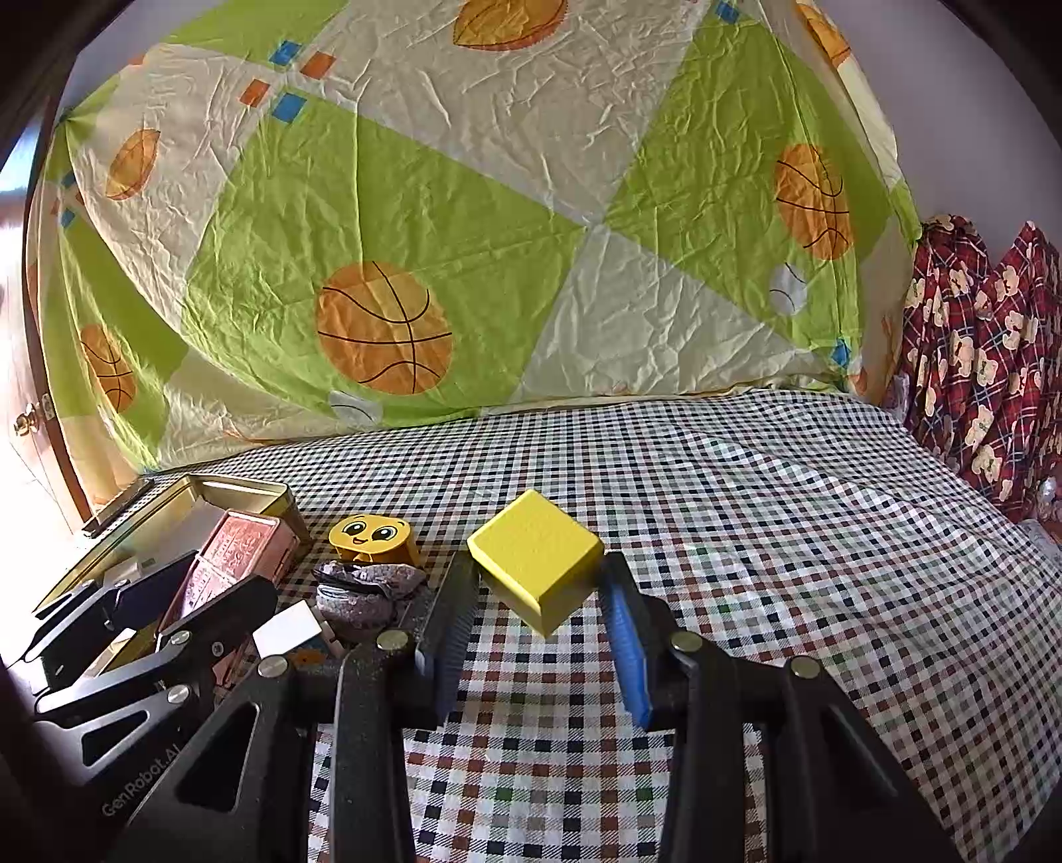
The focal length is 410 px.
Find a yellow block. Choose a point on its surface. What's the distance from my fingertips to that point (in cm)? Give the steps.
Where the fingertips would meet: at (539, 569), depth ≈ 12.9 cm
Yellow block: at (539, 558), depth ≈ 10.1 cm
Forward = object depth − fingertip depth = 10.1 − 12.9 = -2.8 cm
Right of the fingertips ≈ 0.0 cm
Down from the fingertips ≈ -1.1 cm
Total distance = √(forward² + right² + down²) = √((-2.8)² + 0.0² + (-1.1)²) = 3.0 cm
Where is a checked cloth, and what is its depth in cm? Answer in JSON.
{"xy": [790, 522], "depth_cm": 24.7}
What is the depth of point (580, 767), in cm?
12.9
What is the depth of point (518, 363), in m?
0.44
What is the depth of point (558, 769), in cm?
12.9
